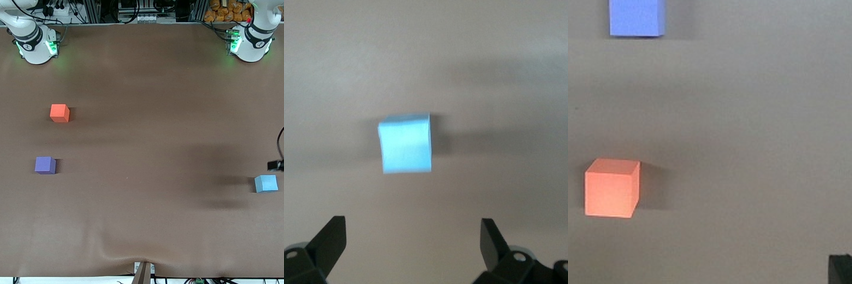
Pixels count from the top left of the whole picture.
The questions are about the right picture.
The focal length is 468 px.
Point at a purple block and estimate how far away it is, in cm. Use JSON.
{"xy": [635, 10], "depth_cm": 57.0}
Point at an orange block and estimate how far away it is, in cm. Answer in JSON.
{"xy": [611, 188], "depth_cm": 61.3}
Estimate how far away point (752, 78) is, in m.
0.643
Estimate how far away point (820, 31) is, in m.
0.629
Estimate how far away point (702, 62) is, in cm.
64.1
